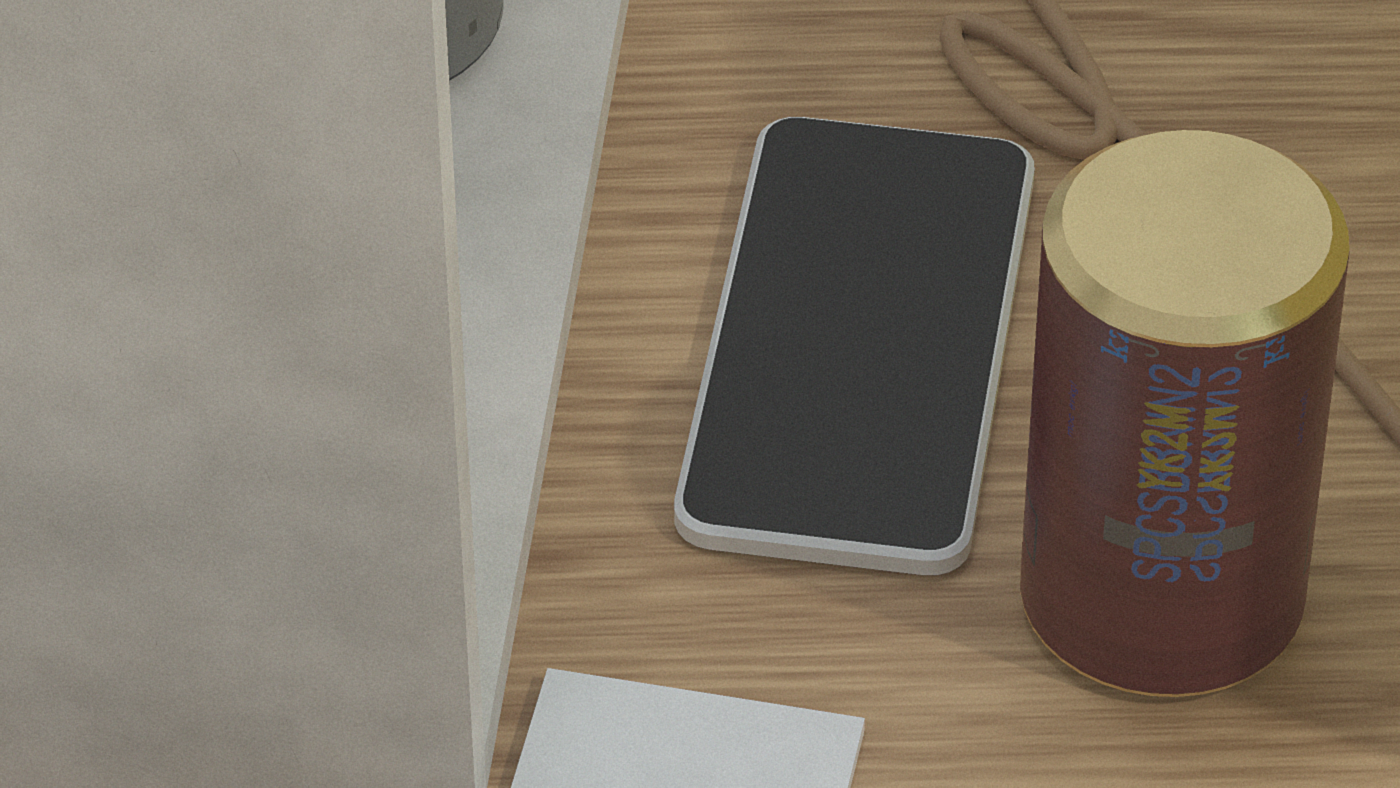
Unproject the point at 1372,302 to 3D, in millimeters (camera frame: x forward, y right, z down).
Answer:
(1232, 165, -23)

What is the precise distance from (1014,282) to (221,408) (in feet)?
0.897

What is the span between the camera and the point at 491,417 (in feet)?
3.892

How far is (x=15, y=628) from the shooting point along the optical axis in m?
1.076

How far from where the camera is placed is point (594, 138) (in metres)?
1.254

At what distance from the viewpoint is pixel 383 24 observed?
0.939 m

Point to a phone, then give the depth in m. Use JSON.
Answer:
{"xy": [858, 347], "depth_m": 1.210}

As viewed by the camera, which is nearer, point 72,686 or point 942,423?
point 72,686

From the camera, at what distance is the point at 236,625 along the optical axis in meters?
1.067

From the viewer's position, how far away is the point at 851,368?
120.5cm

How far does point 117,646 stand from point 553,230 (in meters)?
0.202

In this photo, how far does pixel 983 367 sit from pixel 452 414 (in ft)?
0.741

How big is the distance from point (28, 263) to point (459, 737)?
15.8 centimetres

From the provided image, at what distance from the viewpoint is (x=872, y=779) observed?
1.126m

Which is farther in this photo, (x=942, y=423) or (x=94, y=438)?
(x=942, y=423)

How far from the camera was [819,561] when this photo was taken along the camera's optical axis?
117.0 cm

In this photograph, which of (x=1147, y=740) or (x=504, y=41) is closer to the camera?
(x=1147, y=740)

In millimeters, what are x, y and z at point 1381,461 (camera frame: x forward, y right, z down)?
(1194, 163, 16)
